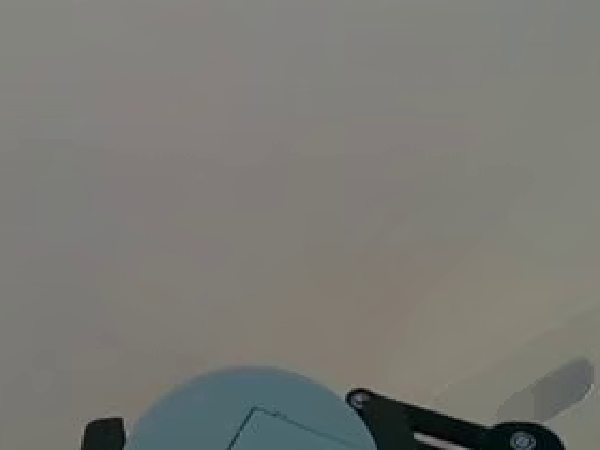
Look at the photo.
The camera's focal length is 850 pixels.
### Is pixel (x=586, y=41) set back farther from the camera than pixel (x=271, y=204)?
yes

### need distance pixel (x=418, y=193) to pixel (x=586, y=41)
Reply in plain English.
Best guess: 15.8 cm.

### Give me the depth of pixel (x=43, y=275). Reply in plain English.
Depth: 39.9 cm.

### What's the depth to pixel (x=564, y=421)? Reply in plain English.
54.3 cm.

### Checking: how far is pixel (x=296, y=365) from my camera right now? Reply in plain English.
Roughly 49.3 cm.

